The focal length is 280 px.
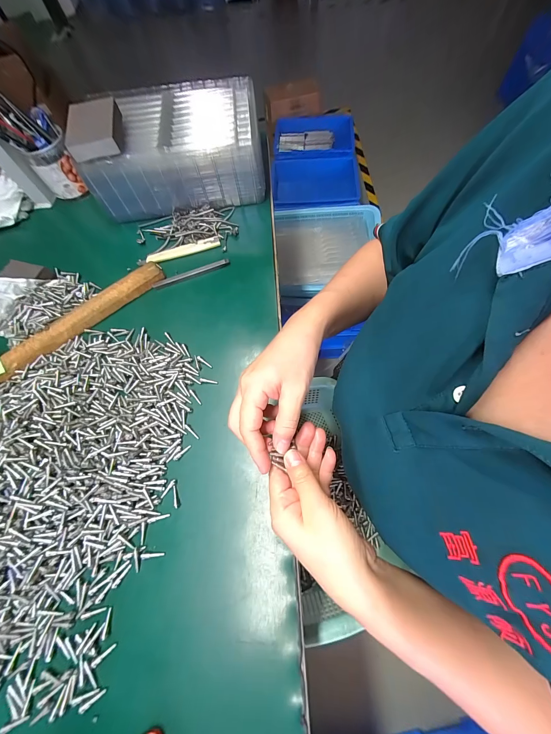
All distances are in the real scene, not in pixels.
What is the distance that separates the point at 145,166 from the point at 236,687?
2.052ft

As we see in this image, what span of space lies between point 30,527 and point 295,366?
32.6 centimetres

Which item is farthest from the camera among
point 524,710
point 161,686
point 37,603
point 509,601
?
point 37,603

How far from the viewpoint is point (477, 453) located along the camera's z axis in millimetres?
167

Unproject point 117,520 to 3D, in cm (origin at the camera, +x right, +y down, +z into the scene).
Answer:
(-17.4, 16.9, 31.2)

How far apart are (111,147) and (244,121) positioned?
7.87 inches

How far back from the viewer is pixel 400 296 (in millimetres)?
231

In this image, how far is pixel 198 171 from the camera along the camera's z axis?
0.433 meters

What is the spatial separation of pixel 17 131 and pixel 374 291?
0.596 meters

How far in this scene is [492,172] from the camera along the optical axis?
0.613 ft

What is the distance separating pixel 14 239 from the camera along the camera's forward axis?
1.768ft

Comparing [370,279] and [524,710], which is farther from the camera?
[370,279]

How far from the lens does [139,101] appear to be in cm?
45.3

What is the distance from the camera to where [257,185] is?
0.468 metres

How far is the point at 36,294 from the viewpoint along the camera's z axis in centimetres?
43.0

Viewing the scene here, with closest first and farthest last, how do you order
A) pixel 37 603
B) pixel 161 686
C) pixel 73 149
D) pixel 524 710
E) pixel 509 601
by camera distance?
pixel 509 601, pixel 524 710, pixel 161 686, pixel 37 603, pixel 73 149

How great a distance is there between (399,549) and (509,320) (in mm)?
171

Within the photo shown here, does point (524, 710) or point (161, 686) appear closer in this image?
point (524, 710)

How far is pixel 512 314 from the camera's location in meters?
0.145

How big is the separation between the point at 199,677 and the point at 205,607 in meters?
0.053

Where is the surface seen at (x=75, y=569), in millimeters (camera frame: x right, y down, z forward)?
(-212, 215, 300)

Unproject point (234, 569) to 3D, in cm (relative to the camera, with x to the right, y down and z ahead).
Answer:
(-4.2, 21.1, 29.5)

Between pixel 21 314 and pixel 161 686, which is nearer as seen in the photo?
pixel 161 686
